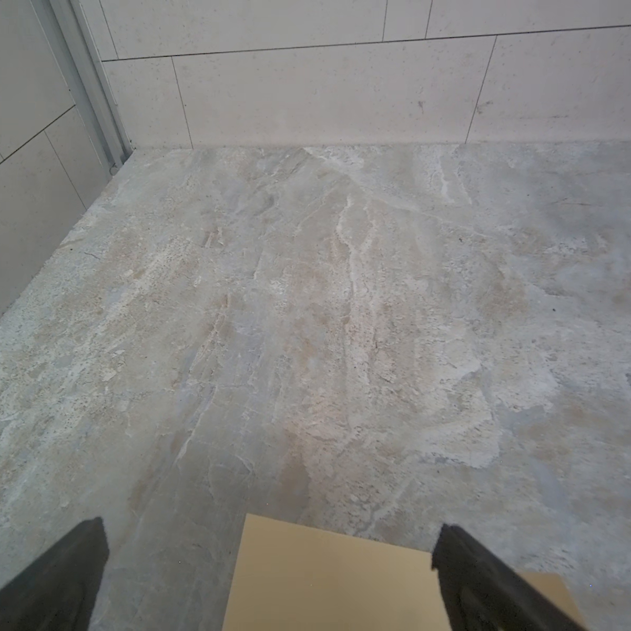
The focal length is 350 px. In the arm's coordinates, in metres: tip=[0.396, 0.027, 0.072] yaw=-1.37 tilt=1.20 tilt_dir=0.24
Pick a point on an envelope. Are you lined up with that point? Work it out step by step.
Envelope: at (323, 579)
Where the gripper would land, going straight down: (283, 585)
Offset right in the image ≈ 0.017 m
Offset up in the image ≈ 0.002 m
Image right, in the arm's axes = (cos(yaw), sin(yaw)) = (cos(-1.37), sin(-1.37)) = (0.199, -0.980)
Image up, in the arm's axes = (-sin(yaw), cos(yaw)) = (0.980, 0.199)
Move = offset right × image right + offset up × image up = 0.017 × (0.199, -0.980) + 0.002 × (0.980, 0.199) = (0.005, -0.016) m
New position = tip + move = (0.396, 0.027) + (0.005, -0.016) = (0.401, 0.011) m
Length of the move = √(0.005² + (-0.016)²) = 0.017 m
Lined up (within 0.02 m)? 0.017 < 0.02, so yes
